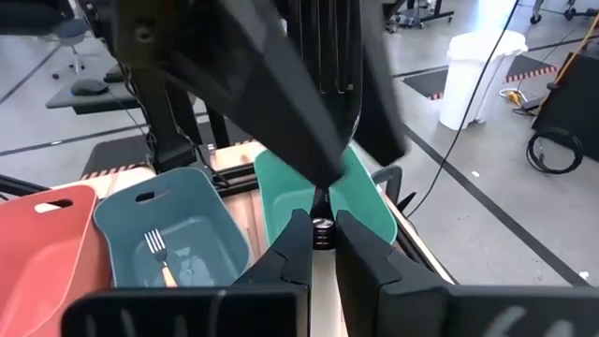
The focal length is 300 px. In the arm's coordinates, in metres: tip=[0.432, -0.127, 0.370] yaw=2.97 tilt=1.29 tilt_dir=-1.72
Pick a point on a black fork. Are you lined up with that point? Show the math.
Black fork: pixel (334, 76)
Going straight down, the gripper lands at: (326, 221)
Gap right in the picture ≈ 0.005 m
Gap up in the picture ≈ 0.027 m
Picture right, in the arm's axes = (cos(yaw), sin(yaw)) = (cos(2.97), sin(2.97)) = (-0.985, 0.171)
Picture up, in the arm's axes = (-sin(yaw), cos(yaw)) = (-0.171, -0.985)
Move = gap right × picture right + gap up × picture up = 0.005 × (-0.985, 0.171) + 0.027 × (-0.171, -0.985) = (-0.010, -0.026) m
Target = tip + move = (0.432, -0.127) + (-0.010, -0.026) = (0.422, -0.153) m
Distance to move = √((-0.010)² + (-0.026)²) = 0.028 m
Lined up (within 0.02 m)? 0.028 ≥ 0.02, so no
